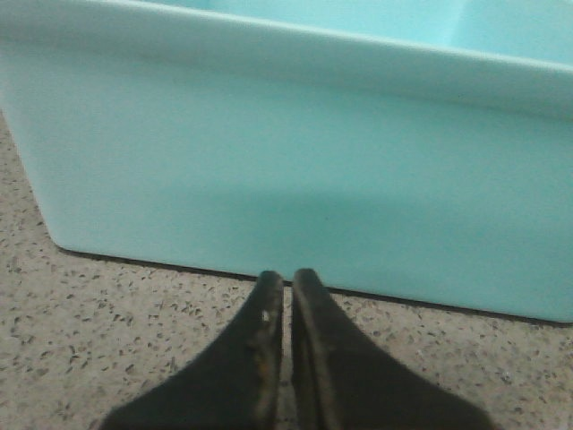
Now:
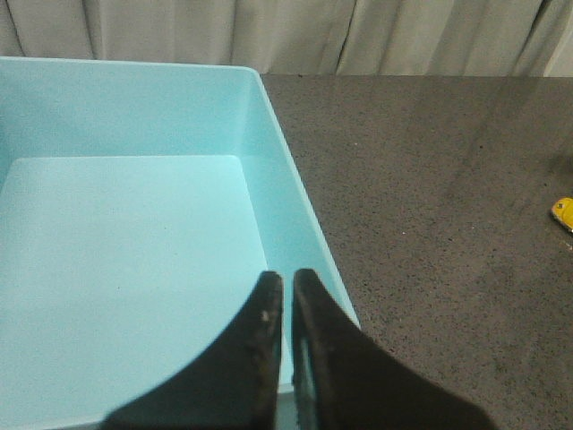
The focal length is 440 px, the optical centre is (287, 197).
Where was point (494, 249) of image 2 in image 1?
out of view
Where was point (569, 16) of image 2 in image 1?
out of view
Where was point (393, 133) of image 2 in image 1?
out of view
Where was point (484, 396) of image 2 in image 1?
out of view
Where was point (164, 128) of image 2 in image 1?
[366, 21]
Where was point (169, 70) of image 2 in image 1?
out of view
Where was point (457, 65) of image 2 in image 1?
out of view
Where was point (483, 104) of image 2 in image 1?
out of view
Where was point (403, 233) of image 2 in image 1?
out of view
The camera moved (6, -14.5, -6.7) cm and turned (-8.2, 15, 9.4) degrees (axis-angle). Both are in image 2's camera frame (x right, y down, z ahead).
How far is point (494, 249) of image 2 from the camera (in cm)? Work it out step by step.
In image 1: out of view, so can't triangulate
Depth: about 44.3 cm
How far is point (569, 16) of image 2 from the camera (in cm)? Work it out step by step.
In image 1: out of view, so can't triangulate
Depth: about 74.2 cm
